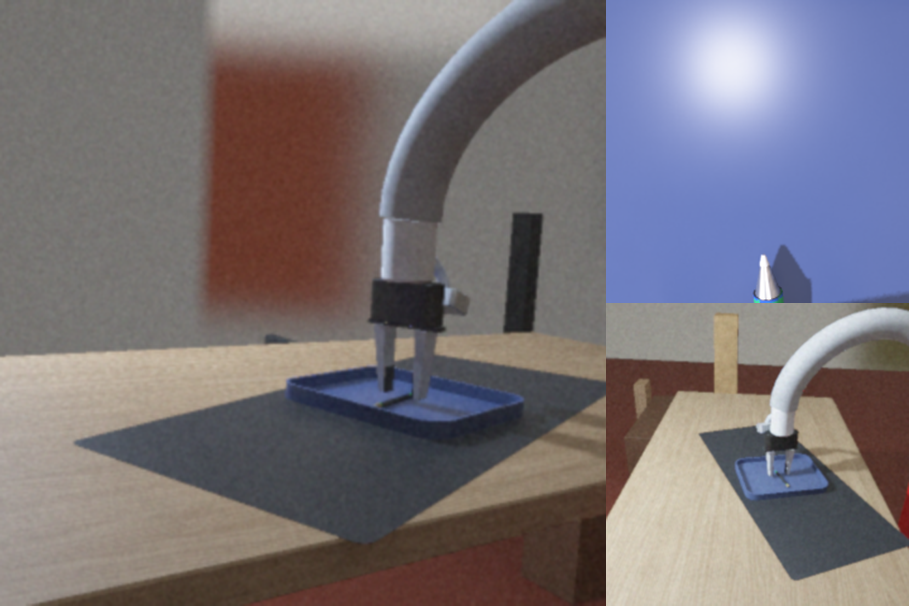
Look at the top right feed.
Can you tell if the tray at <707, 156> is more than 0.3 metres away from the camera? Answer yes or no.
no
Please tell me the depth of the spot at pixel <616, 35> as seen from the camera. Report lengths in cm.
It's roughly 9.3 centimetres from the lens.
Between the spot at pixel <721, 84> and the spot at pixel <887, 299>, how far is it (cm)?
Close to 6.8 centimetres.
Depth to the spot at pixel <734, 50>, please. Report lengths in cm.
Roughly 9.6 centimetres.
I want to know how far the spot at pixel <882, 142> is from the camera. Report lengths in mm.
It's roughly 103 millimetres from the lens.
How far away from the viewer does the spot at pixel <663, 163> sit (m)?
Somewhere near 0.101 metres.
